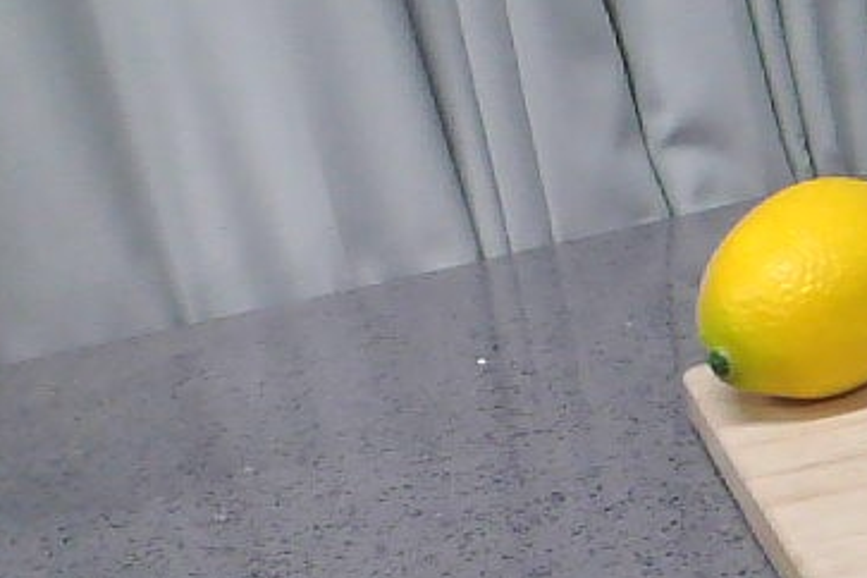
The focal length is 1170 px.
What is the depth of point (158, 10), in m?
0.705
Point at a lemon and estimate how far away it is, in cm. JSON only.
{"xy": [818, 290], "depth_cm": 35.3}
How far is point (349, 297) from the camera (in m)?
0.722
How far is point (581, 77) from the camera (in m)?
0.713
